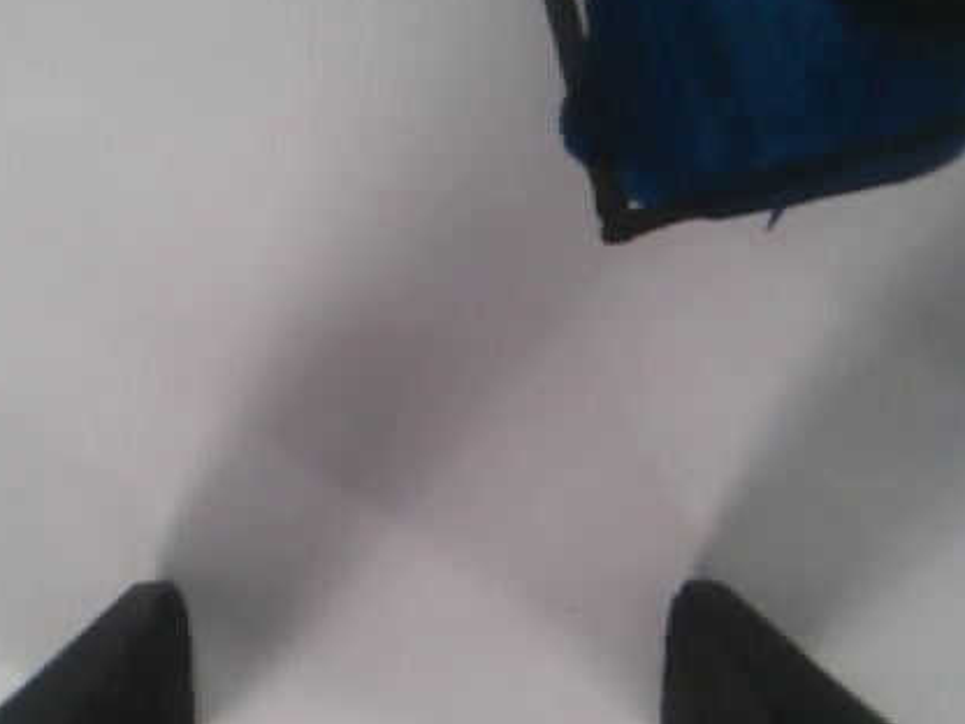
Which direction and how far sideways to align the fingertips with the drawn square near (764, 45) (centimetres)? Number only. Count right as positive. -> 2.9
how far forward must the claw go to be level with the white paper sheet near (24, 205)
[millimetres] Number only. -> 10
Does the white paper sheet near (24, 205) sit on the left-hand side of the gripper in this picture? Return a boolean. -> true
